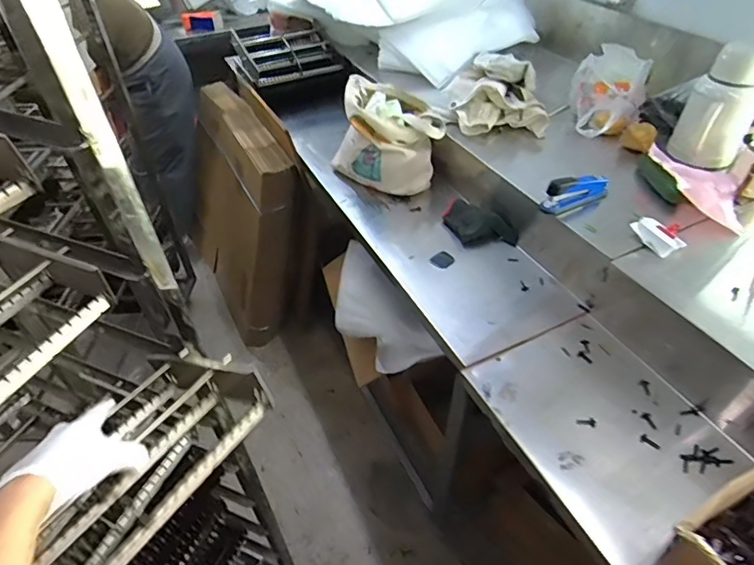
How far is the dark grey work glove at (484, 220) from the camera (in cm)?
112.0
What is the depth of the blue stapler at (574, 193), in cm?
97.2
